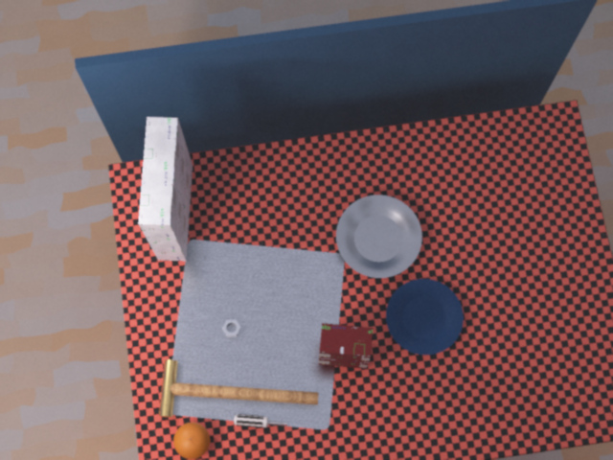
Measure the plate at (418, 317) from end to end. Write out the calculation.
Actual size ≈ 15.4 cm
Endpoints: (386, 317), (463, 317)
Size in pixels = 463 − 386 = 77 px
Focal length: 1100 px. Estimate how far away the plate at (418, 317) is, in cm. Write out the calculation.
Depth = focal length × actual size / size in pixels = 1100 × 15.4 / 77 = 220.0 cm
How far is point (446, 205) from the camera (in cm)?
227.8
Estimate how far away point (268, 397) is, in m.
2.148
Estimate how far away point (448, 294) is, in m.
2.215
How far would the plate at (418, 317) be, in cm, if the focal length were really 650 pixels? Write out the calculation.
Depth = focal length × actual size / size in pixels = 650 × 15.4 / 77 = 130.0 cm
